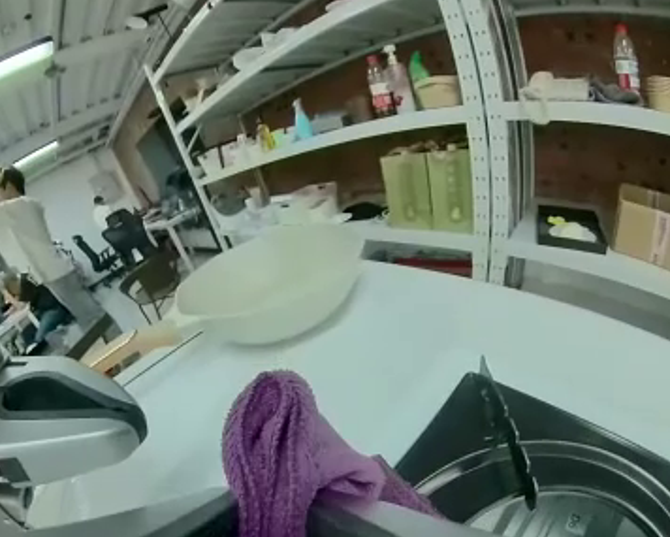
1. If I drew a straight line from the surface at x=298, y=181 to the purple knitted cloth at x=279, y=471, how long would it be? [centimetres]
About 240.8 centimetres
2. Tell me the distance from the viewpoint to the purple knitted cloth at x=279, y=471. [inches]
About 2.9 inches
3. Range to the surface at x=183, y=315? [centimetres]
About 32.4 centimetres
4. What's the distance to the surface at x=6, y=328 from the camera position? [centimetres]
About 179.6 centimetres
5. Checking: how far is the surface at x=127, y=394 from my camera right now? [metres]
About 0.114 metres
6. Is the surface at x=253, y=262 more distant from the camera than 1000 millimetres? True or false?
False
